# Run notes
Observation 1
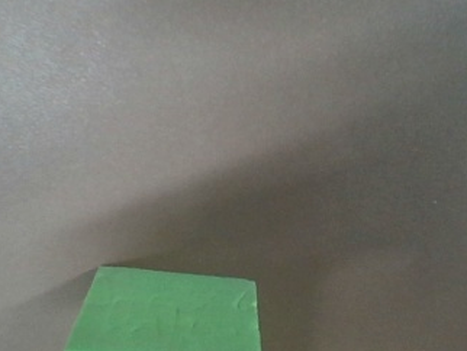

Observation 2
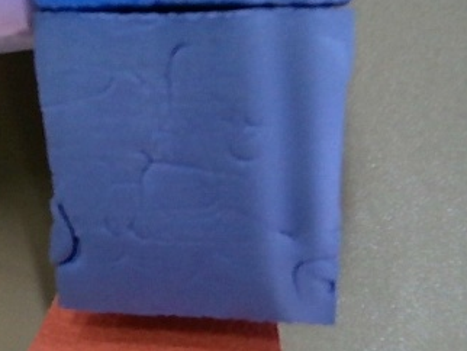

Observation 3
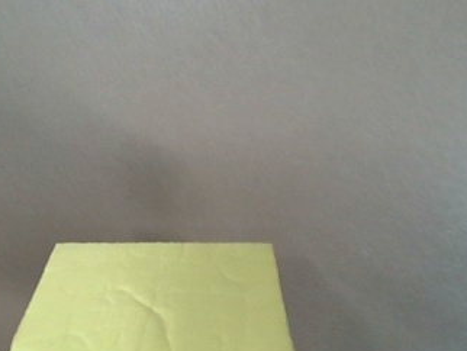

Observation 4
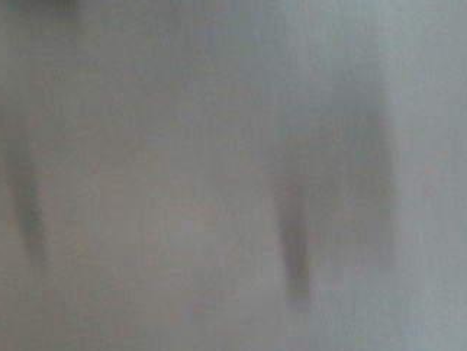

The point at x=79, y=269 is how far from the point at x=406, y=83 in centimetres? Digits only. 13.2
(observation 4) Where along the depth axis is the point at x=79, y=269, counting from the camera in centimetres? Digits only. 20.7
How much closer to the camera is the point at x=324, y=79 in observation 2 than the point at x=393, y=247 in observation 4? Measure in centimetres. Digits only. 8.9
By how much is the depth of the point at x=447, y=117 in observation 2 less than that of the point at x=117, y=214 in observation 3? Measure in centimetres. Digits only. 6.1
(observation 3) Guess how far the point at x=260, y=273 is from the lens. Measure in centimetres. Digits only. 13.6
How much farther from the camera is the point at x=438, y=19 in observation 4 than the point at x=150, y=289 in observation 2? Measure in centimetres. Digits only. 6.6
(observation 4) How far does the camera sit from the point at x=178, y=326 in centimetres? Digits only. 20.5
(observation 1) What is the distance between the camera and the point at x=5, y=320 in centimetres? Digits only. 22.0
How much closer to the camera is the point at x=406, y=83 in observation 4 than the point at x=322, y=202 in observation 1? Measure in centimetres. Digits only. 2.8
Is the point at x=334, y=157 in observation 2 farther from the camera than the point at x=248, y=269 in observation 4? Nope
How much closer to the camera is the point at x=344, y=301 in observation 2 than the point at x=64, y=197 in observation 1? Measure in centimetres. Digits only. 3.2
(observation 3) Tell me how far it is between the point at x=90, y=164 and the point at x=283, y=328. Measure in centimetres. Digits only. 12.5
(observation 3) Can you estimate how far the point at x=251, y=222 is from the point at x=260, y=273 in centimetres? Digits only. 8.4
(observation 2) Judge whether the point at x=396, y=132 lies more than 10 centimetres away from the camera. Yep
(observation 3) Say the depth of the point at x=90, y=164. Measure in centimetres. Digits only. 21.8
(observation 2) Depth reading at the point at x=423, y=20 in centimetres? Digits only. 15.5
